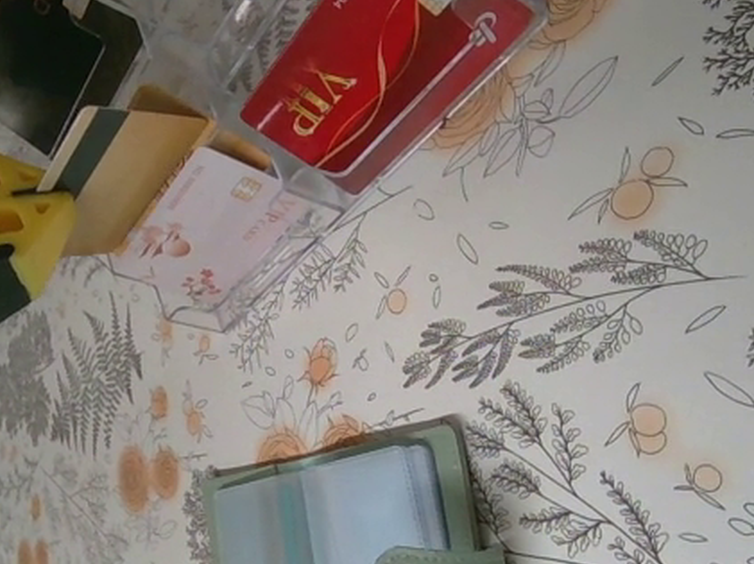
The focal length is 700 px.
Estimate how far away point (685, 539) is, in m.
0.179
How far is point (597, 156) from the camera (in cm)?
19.7
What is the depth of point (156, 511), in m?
0.396
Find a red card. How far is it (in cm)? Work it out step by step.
Location: (409, 25)
Edges: (320, 3), (444, 114)
Size in pixels = sqrt((444 - 320)**2 + (114 - 3)**2) = 166 px
Physical size ~ 5.5 cm
Distance = focal length * physical size / size in pixels = 700 * 5.5 / 166 = 23.2 cm
